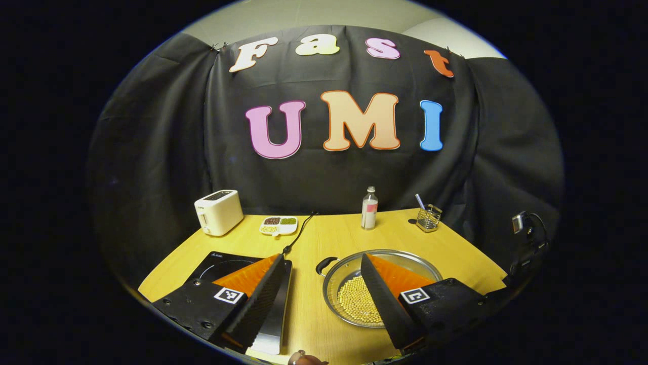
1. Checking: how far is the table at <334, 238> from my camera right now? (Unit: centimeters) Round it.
about 58 centimeters
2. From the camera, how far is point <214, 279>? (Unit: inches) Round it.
about 10 inches
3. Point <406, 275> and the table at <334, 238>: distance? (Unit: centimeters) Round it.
about 50 centimeters
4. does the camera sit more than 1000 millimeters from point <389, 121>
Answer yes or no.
no
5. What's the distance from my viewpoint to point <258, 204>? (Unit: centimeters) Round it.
about 81 centimeters
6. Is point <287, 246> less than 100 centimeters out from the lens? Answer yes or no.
yes
